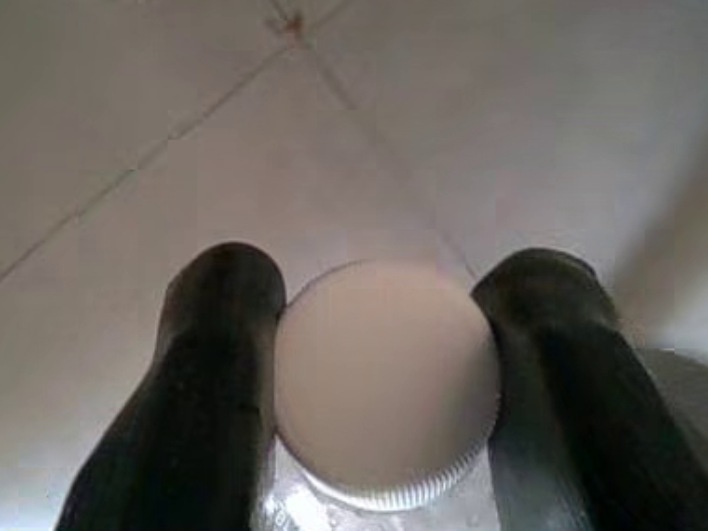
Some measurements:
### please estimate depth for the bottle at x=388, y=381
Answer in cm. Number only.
8.7

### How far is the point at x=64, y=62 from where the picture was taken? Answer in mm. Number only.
604

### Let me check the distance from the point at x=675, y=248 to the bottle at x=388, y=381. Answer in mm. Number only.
598

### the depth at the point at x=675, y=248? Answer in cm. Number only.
62.6

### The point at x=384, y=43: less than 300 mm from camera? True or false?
False

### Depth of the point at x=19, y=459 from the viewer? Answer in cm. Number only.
67.0

